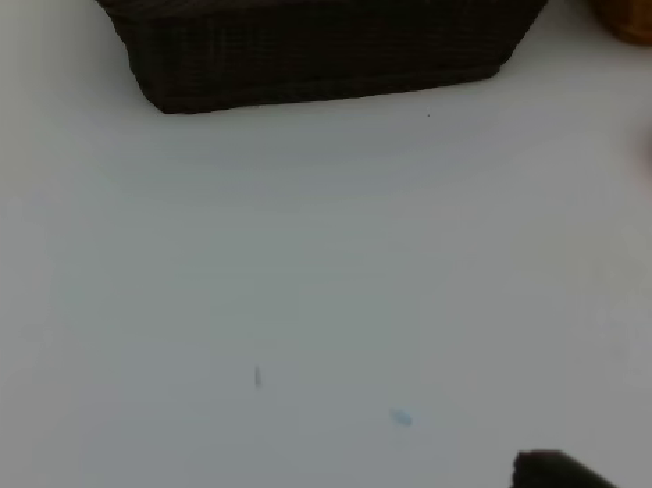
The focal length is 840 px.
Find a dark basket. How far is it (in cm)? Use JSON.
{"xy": [321, 43], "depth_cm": 50.6}
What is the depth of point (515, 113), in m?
0.551
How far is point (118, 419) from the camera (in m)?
0.418
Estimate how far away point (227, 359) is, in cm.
44.0
